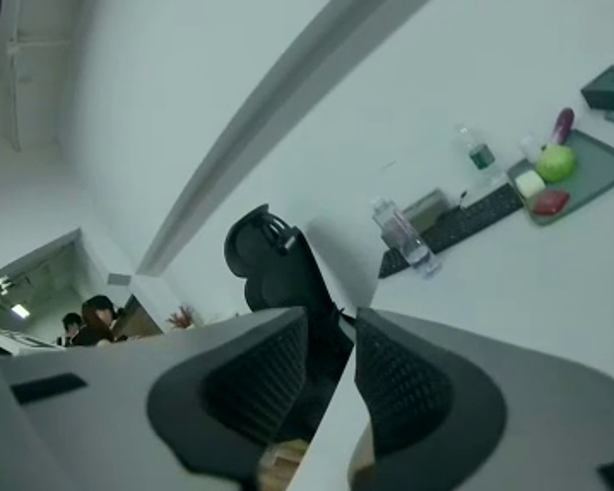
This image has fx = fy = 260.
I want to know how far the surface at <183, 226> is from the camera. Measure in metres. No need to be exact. 1.65 metres
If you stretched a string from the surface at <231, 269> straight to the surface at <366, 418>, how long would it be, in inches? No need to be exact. 22 inches
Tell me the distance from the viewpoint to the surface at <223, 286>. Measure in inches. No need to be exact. 71 inches
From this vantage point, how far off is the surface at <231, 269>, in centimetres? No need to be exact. 81 centimetres
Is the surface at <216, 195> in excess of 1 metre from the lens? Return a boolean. true
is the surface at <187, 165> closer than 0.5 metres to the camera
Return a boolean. false
